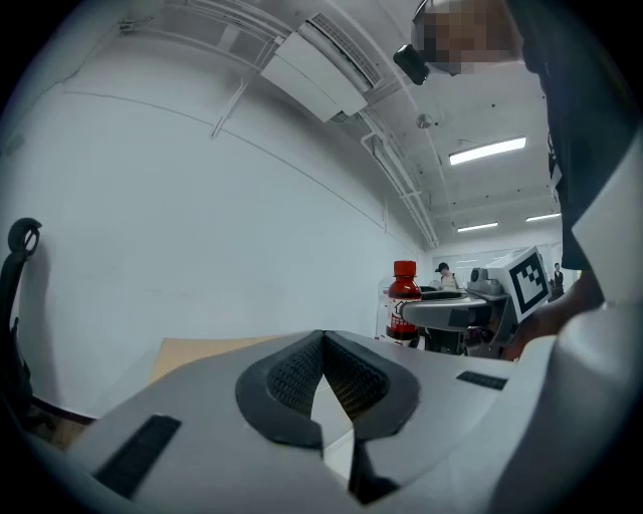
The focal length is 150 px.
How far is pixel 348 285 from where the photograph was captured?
1595 mm

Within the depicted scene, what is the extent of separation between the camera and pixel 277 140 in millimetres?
1125

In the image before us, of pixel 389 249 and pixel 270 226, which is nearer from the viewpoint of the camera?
pixel 270 226

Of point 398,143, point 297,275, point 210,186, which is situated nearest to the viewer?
point 210,186

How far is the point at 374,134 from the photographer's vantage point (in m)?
1.386

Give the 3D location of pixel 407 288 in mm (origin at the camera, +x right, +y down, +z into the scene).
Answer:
(112, 42, 183)

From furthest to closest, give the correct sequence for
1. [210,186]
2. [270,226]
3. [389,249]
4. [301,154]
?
[389,249] > [301,154] > [270,226] > [210,186]

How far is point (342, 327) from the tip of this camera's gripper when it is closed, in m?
1.533

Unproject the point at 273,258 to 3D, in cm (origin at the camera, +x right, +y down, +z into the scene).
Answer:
(-34.5, 1.4, 103.5)

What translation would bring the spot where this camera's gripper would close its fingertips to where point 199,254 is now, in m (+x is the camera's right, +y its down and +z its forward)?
(-0.695, -0.065, 0.598)

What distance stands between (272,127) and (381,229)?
201.5 centimetres

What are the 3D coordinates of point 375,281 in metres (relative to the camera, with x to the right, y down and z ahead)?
(0.733, 0.352, 2.044)

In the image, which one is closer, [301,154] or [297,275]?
[297,275]

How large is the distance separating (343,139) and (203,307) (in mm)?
2516

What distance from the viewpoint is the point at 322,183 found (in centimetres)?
146.5

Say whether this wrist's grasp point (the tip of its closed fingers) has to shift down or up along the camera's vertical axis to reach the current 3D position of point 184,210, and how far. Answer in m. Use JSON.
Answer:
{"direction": "up", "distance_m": 0.313}

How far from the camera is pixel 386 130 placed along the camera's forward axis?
1517mm

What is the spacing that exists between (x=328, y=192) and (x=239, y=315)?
1.370m

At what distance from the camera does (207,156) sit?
734mm

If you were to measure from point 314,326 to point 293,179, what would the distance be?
129.1 cm

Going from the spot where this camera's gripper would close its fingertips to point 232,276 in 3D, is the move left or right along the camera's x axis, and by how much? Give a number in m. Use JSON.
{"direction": "left", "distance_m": 0.551}

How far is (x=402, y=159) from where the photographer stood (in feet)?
6.549

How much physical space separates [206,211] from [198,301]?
51.9 centimetres

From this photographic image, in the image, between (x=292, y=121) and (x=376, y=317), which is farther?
(x=376, y=317)

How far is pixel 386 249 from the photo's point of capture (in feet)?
7.888

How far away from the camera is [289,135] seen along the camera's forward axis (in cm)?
122.0

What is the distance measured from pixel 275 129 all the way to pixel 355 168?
127.0 centimetres
